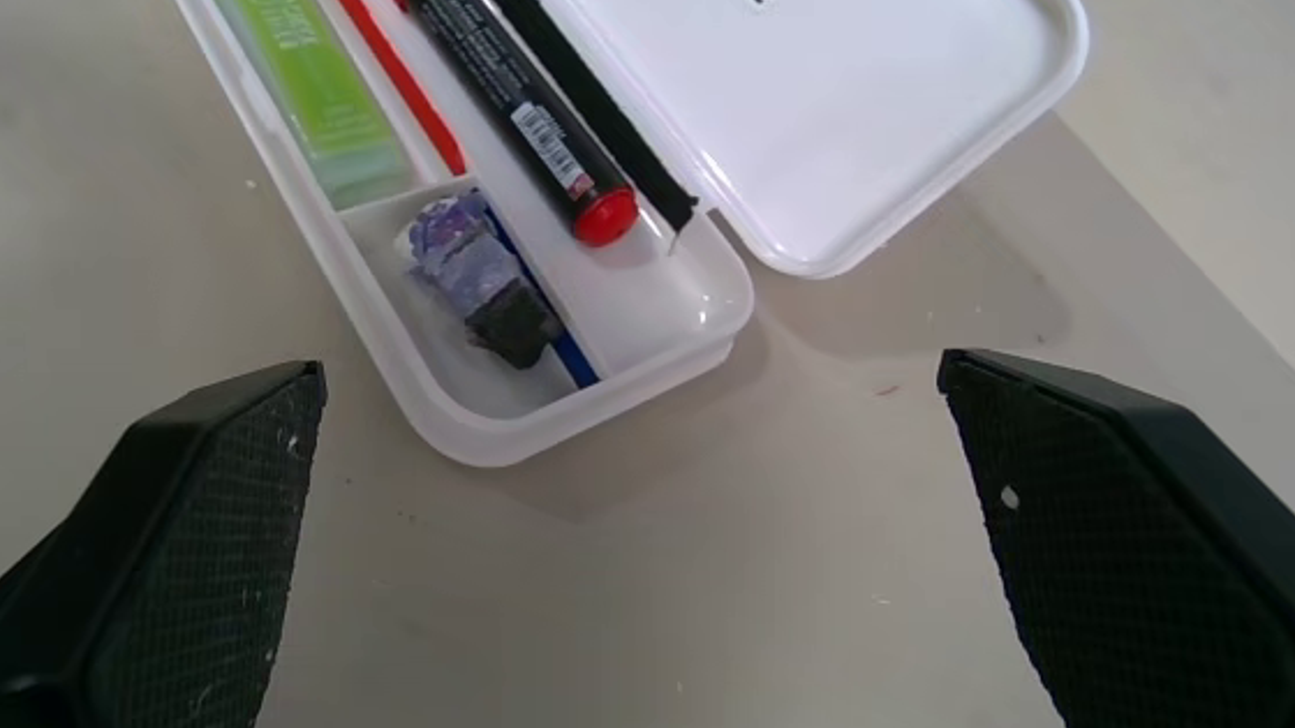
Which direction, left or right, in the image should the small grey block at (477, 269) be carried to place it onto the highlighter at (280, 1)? left
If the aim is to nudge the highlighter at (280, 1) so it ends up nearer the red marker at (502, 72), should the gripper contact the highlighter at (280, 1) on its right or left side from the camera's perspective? left
